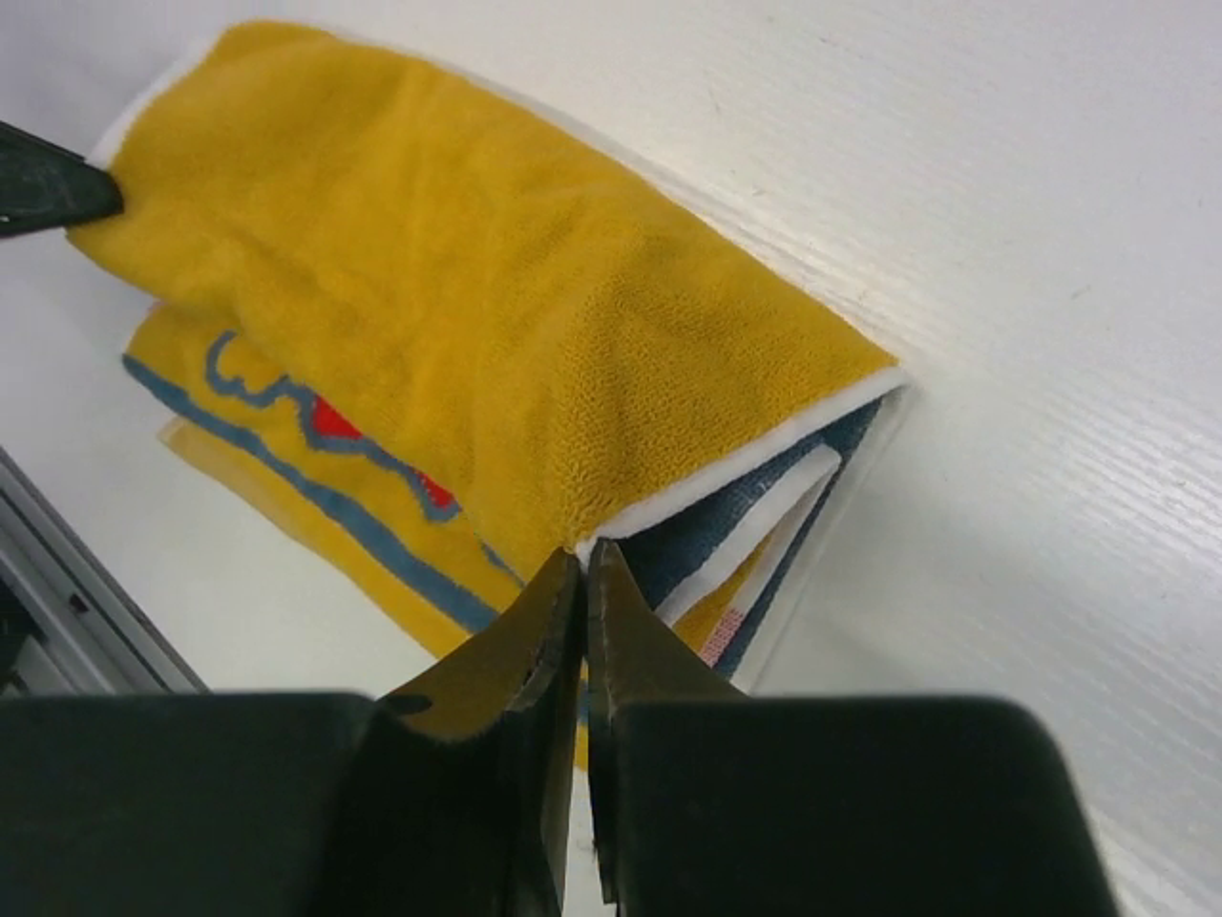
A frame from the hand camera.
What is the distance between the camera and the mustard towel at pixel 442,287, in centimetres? ~21.1 centimetres
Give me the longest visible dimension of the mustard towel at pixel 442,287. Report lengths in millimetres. ~257 millimetres
